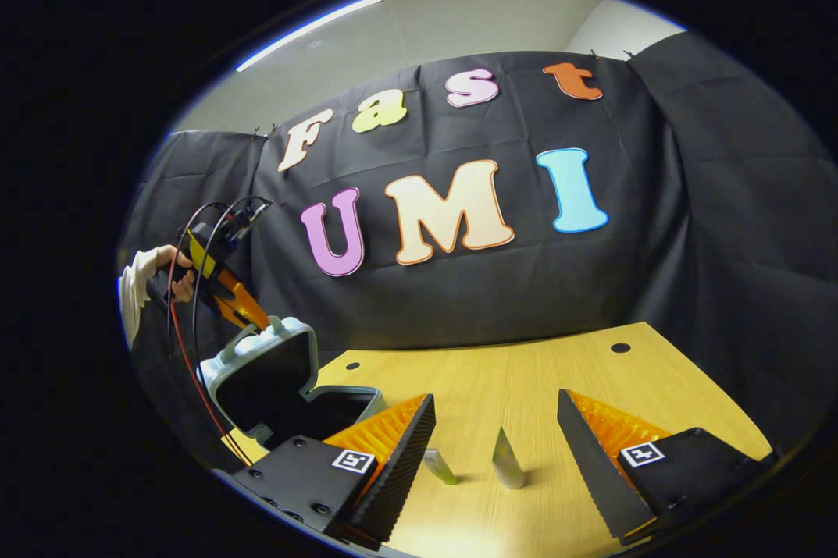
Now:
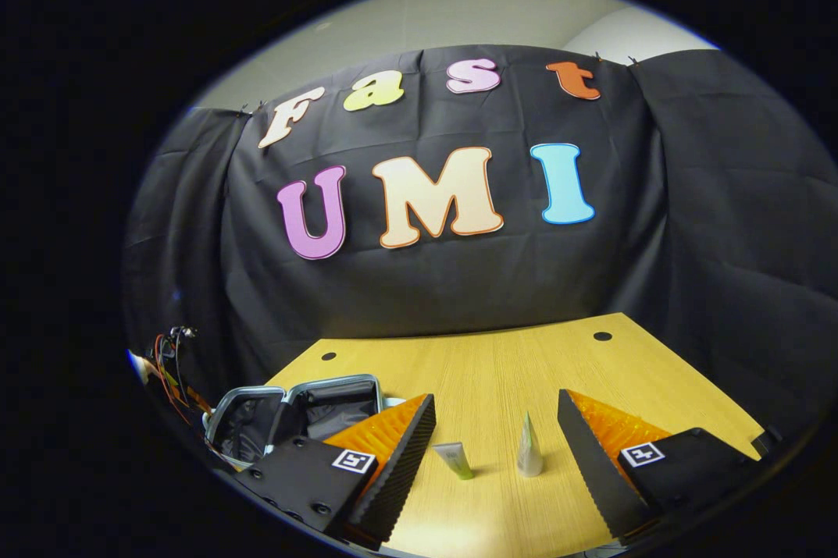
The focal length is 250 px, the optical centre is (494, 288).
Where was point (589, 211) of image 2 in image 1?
[602, 217]
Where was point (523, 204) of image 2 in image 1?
[533, 214]
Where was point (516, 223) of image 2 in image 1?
[528, 234]
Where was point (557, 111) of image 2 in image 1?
[560, 115]
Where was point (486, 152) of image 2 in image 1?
[491, 164]
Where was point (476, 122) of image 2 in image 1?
[480, 134]
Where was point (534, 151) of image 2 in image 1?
[540, 158]
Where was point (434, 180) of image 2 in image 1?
[443, 196]
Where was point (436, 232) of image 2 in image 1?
[448, 247]
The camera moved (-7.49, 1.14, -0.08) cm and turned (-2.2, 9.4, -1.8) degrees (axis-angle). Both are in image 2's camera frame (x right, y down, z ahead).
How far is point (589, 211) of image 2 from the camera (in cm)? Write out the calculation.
In image 1: (602, 217)
Lens distortion: too large to triangulate
Depth by eye ≈ 69.1 cm
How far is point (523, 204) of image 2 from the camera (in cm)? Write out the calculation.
In image 1: (533, 214)
Lens distortion: too large to triangulate
Depth by eye ≈ 67.3 cm
